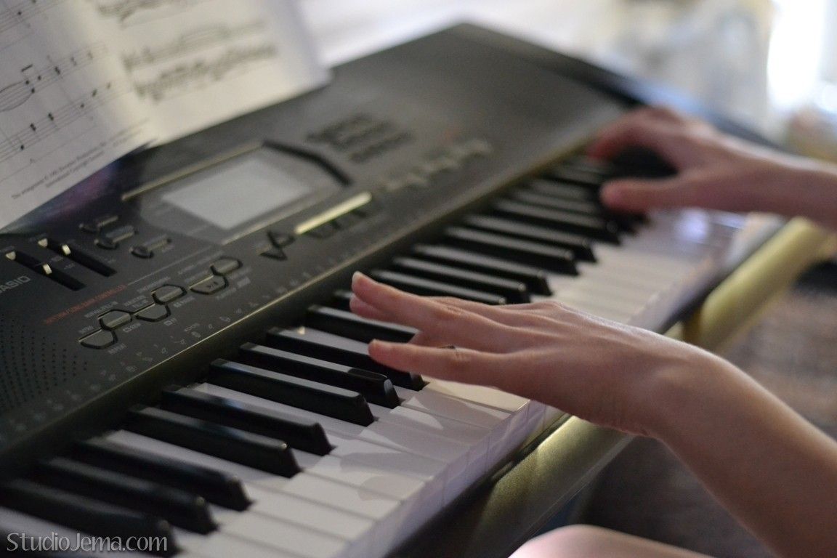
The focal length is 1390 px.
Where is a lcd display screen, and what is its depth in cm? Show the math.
Location: (236, 191)
Opposite edges: (164, 200), (309, 186)
Size in the image = sqrt((309 - 164)**2 + (200 - 186)**2) = 146 px
True size ~ 8.2 cm
Depth = focal length * true size / size in the image = 1390 * 8.2 / 146 = 78.1 cm
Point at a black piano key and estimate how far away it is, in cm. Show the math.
Location: (127, 492)
Opposite edges: (37, 466), (214, 523)
Size in the image = sqrt((214 - 37)**2 + (523 - 466)**2) = 186 px
True size ~ 7.6 cm
Depth = focal length * true size / size in the image = 1390 * 7.6 / 186 = 56.8 cm
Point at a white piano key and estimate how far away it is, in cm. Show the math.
Location: (353, 434)
Opposite edges: (200, 384), (461, 471)
Size in the image = sqrt((461 - 200)**2 + (471 - 384)**2) = 275 px
True size ~ 12.3 cm
Depth = focal length * true size / size in the image = 1390 * 12.3 / 275 = 62.2 cm
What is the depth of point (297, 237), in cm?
75.0
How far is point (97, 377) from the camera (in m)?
0.611
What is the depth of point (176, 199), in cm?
75.4
